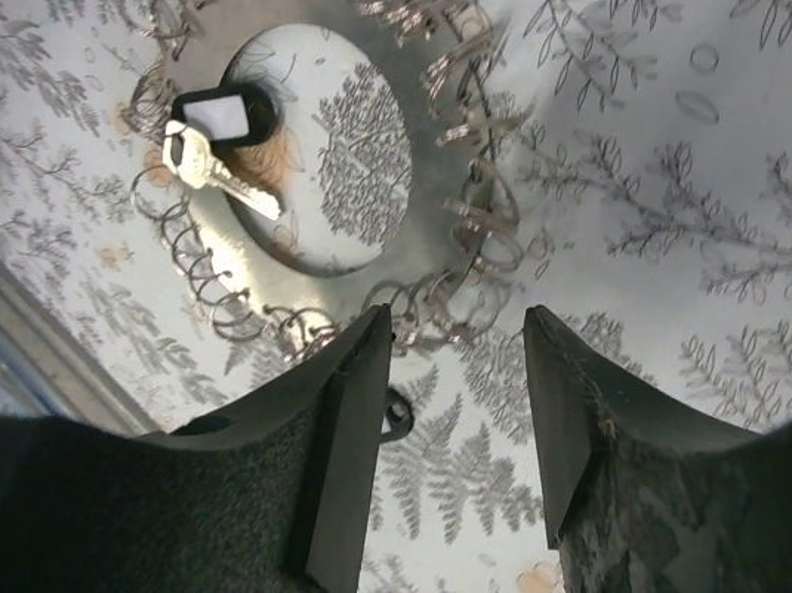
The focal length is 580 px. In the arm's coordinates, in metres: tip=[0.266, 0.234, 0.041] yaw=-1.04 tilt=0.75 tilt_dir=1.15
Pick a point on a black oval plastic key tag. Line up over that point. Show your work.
Black oval plastic key tag: pixel (237, 116)
Where the gripper would land: (512, 277)
Offset right in the image: about -0.103 m
Offset up in the image: about 0.046 m
Image right, in the arm's axes = (cos(yaw), sin(yaw)) = (cos(-1.04), sin(-1.04)) = (0.506, -0.862)
Image up, in the arm's axes = (-sin(yaw), cos(yaw)) = (0.862, 0.506)
Move = offset right * image right + offset up * image up = -0.103 * (0.506, -0.862) + 0.046 * (0.862, 0.506) = (-0.012, 0.112) m
Target = tip + move = (0.266, 0.234) + (-0.012, 0.112) = (0.254, 0.346) m
Length of the move = sqrt((-0.012)^2 + 0.112^2) = 0.113 m
Lined up already (within 0.02 m)? 0.113 >= 0.02, so no
